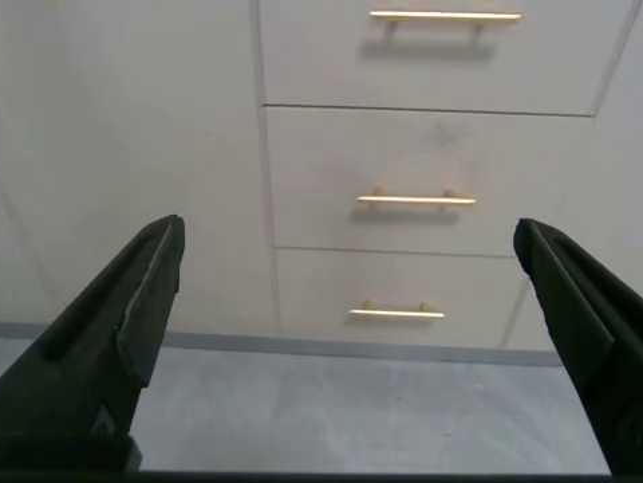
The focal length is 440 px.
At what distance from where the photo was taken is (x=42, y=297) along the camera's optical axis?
774mm

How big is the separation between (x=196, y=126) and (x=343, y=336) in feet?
1.41

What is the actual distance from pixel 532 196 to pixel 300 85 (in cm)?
34.2

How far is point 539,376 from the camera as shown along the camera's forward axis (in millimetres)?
817

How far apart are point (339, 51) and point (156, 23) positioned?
8.10 inches

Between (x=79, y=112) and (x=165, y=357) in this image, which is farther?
(x=165, y=357)

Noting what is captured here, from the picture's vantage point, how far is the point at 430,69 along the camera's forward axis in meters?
0.50

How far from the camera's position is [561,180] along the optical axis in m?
0.58

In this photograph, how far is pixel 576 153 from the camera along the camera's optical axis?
553 millimetres

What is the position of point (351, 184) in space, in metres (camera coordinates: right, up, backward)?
(0.041, 0.076, -0.592)

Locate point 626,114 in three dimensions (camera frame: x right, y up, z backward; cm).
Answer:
(36.6, 15.2, -52.2)

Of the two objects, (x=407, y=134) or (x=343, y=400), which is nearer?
(x=407, y=134)

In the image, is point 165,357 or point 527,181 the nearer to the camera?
point 527,181

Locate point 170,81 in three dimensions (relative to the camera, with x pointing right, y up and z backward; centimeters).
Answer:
(-17.9, 19.1, -52.1)

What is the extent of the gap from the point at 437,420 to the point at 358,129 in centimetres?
51.7

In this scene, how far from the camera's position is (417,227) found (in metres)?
0.63

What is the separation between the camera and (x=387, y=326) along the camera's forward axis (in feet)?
2.47

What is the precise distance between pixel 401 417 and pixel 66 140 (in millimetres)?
675

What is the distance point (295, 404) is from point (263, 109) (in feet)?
1.71

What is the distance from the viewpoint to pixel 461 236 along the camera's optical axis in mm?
634

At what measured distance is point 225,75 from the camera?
0.51 m
